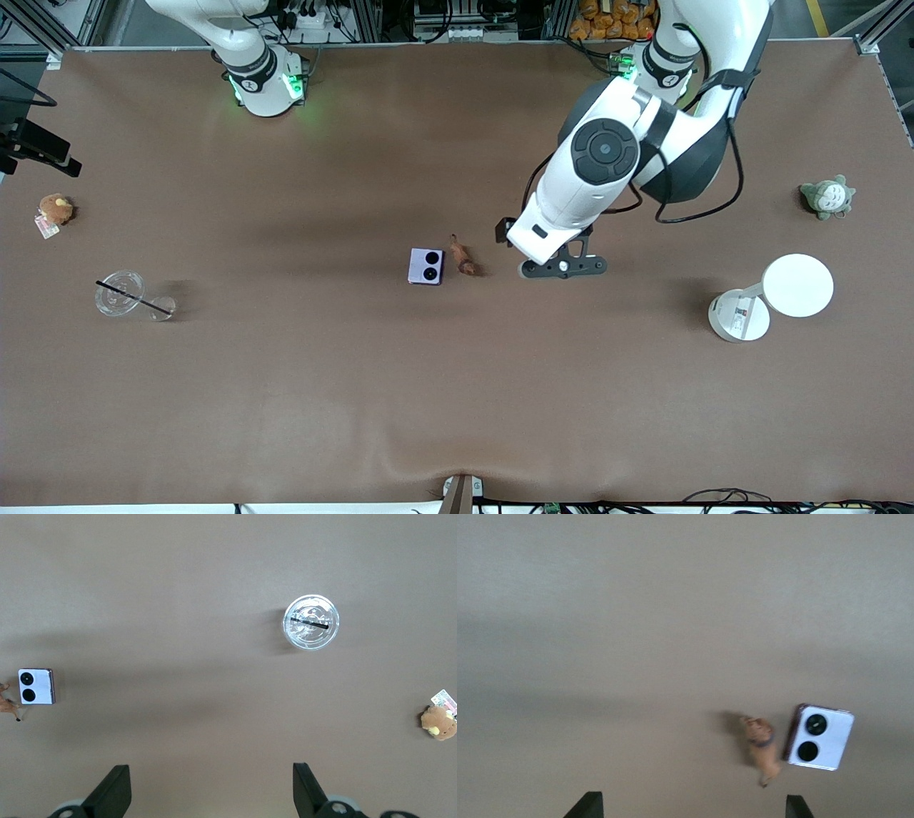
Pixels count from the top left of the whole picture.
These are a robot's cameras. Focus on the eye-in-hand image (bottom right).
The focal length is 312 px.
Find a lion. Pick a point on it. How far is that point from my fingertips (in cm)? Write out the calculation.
Where the fingertips would meet: pixel (694, 813), depth ≈ 16.4 cm
Lion: pixel (762, 747), depth ≈ 36.7 cm
Ahead = object depth - fingertip depth = 36.7 - 16.4 = 20.3 cm
Right of the fingertips ≈ 6.6 cm
Down from the fingertips ≈ -0.1 cm
Total distance = √(ahead² + right² + down²) = √(20.3² + 6.6² + (-0.1)²) = 21.3 cm
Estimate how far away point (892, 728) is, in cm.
44.2
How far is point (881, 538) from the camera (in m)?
0.376
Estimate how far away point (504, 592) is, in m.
0.360
